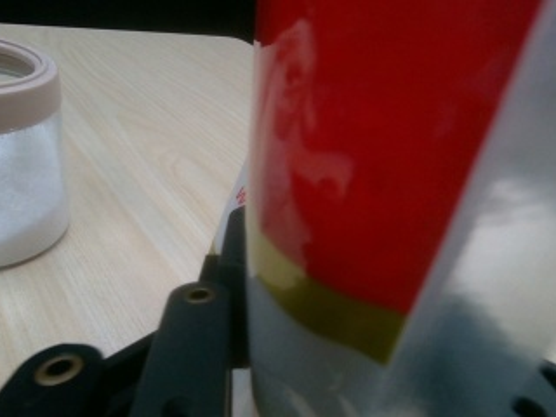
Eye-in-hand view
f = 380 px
Q: Need the camera-distance difference: point 176,87 minus point 51,221. In mm, please.
A: 248 mm
Q: Check: point 164,174 nearer than 400 mm to camera? (Y/N)
A: Y
Q: Between point 176,94 and point 7,212, which is at greater depth?
A: Point 176,94
Q: How much is the distance from point 164,174 to point 176,94, in mm?
A: 173 mm
Q: Checking: how far is point 7,330 from my camera right now, in mm?
A: 163 mm
